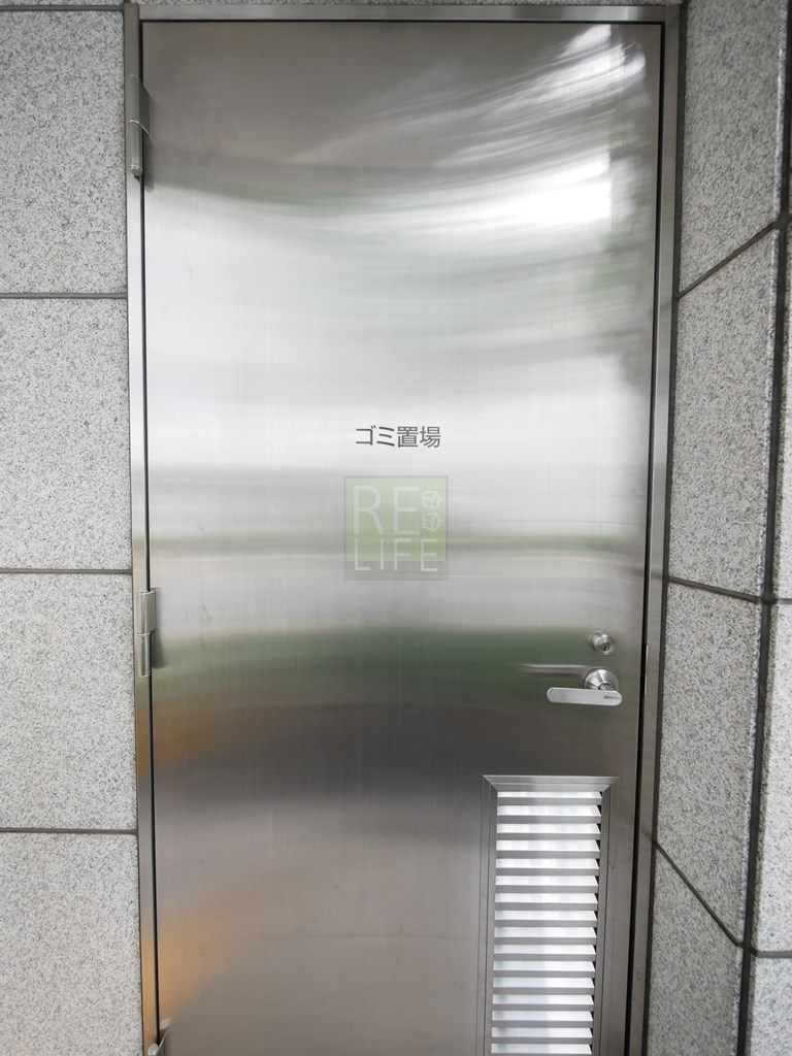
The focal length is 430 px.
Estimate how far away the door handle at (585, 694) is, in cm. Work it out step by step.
Opposite edges: (524, 671), (615, 676)
True size ~ 14.8 cm
Size in the image = sqrt((615 - 524)**2 + (676 - 671)**2) = 91 px
Distance = focal length * true size / size in the image = 430 * 14.8 / 91 = 69.9 cm
